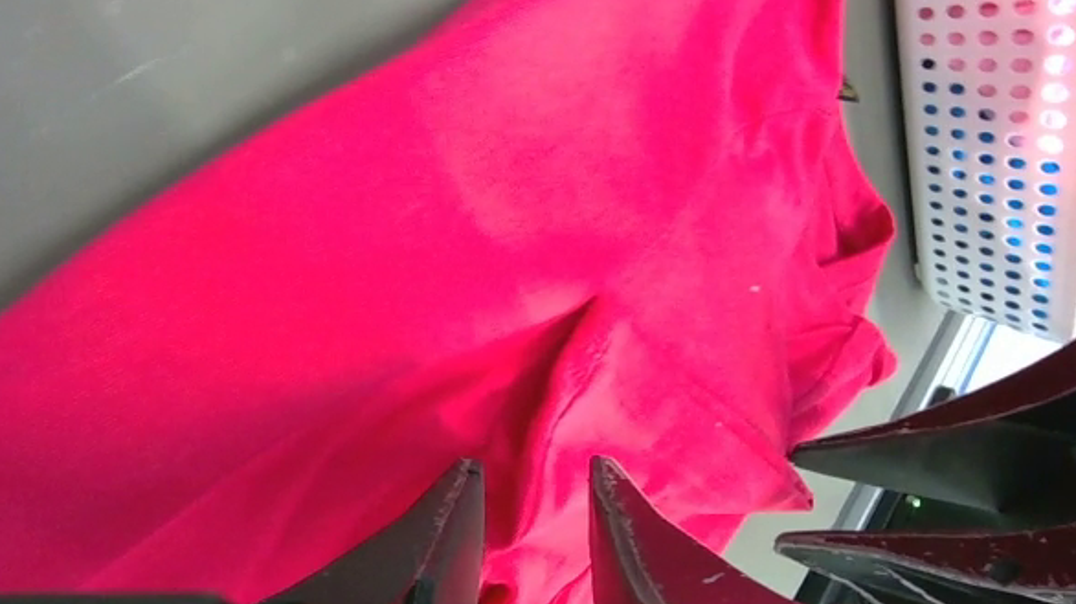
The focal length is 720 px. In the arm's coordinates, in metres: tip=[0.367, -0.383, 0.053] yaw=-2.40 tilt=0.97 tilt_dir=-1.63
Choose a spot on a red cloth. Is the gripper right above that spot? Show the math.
Red cloth: pixel (582, 230)
Going straight down, the gripper lands at: (450, 445)
Gap right in the image ≈ 0.039 m
Gap up in the image ≈ 0.048 m
Image right, in the arm's axes = (cos(yaw), sin(yaw)) = (cos(-2.40), sin(-2.40)) = (-0.737, -0.675)
Image up, in the arm's axes = (-sin(yaw), cos(yaw)) = (0.675, -0.737)
Move = gap right · image right + gap up · image up = 0.039 · (-0.737, -0.675) + 0.048 · (0.675, -0.737) = (0.004, -0.062) m
New position = tip + move = (0.367, -0.383) + (0.004, -0.062) = (0.371, -0.445) m
Distance to move = √(0.004² + (-0.062)²) = 0.062 m
Lined up (within 0.02 m)? 0.062 ≥ 0.02, so no
